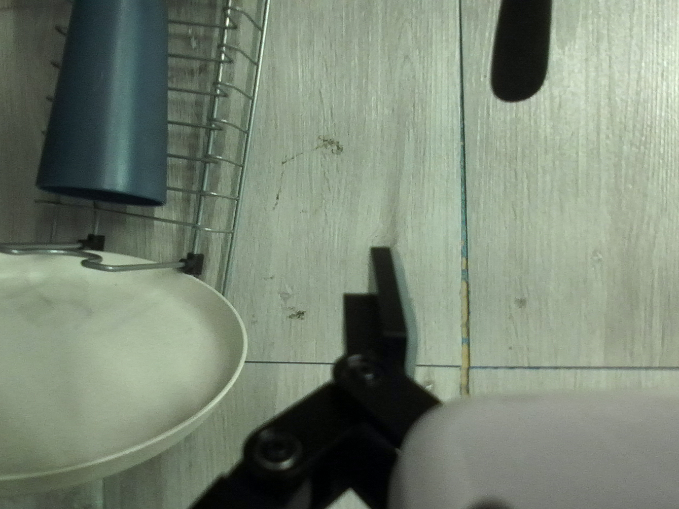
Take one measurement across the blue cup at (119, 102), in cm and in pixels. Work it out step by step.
Real span ~ 7.4 cm
Opposite edges: (54, 101), (167, 103)
Span in the image = sqrt((167 - 54)**2 + (103 - 101)**2) = 113 px
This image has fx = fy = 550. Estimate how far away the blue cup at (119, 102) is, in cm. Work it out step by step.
Depth = focal length * real span / span in the image = 550 * 7.4 / 113 = 36.0 cm
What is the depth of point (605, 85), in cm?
40.1
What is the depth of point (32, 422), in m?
0.306
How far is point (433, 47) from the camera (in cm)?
41.9
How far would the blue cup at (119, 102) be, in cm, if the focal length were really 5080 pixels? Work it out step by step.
Depth = focal length * real span / span in the image = 5080 * 7.4 / 113 = 332.7 cm
